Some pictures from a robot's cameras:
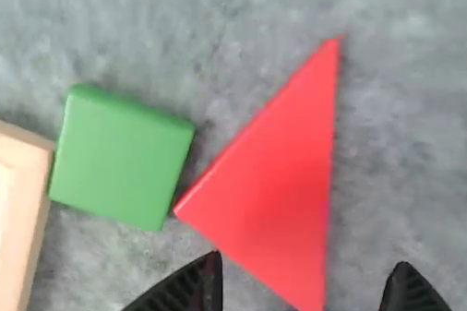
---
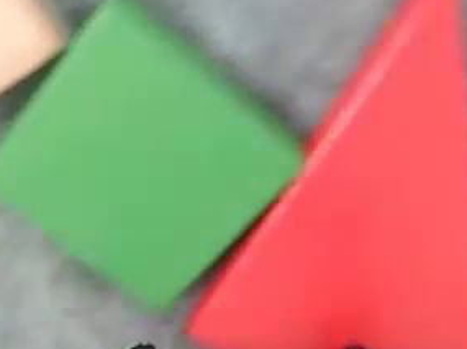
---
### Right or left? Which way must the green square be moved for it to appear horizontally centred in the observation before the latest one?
right

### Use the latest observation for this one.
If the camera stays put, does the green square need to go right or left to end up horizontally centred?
right

